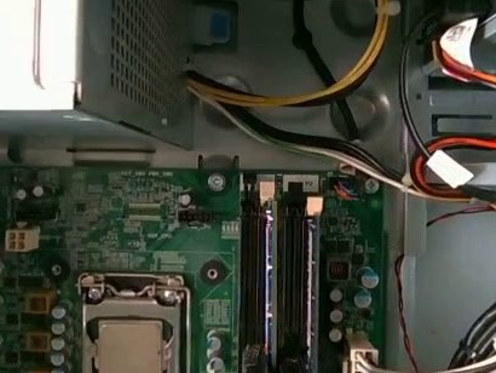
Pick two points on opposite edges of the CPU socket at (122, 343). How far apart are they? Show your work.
Actual size ≈ 4.5 cm
Edge pixels: (84, 343), (179, 343)
Size in pixels = 179 - 84 = 95 px
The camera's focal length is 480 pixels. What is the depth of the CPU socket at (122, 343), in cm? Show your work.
Distance from the camera = focal length × actual size / size in pixels = 480 × 4.5 / 95 = 22.7 cm
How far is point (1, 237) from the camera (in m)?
0.230
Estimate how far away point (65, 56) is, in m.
0.086
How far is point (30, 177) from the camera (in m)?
0.230
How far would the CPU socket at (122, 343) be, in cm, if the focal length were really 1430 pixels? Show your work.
Distance from the camera = focal length × actual size / size in pixels = 1430 × 4.5 / 95 = 67.7 cm
